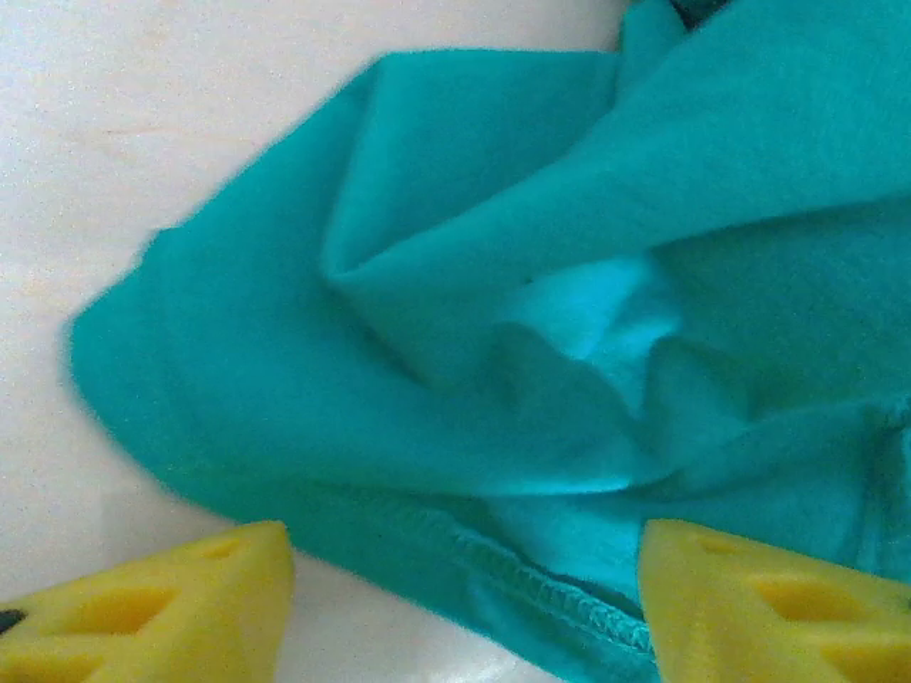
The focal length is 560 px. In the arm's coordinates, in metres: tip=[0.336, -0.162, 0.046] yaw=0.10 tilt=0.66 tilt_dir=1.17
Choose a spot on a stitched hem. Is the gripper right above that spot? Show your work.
Stitched hem: at (548, 586)
Where the gripper would land: (437, 529)
Error right in the image ≈ 0.021 m
Error up in the image ≈ -0.011 m
Image right, in the arm's axes = (cos(yaw), sin(yaw)) = (cos(0.10), sin(0.10)) = (0.995, 0.100)
Image up, in the arm's axes = (-sin(yaw), cos(yaw)) = (-0.100, 0.995)
Move = error right × image right + error up × image up = 0.021 × (0.995, 0.100) + (-0.011) × (-0.100, 0.995) = (0.022, -0.009) m
New position = tip + move = (0.336, -0.162) + (0.022, -0.009) = (0.358, -0.171) m
Distance to move = √(0.022² + (-0.009)²) = 0.024 m
Lined up (within 0.02 m)? 0.024 ≥ 0.02, so no
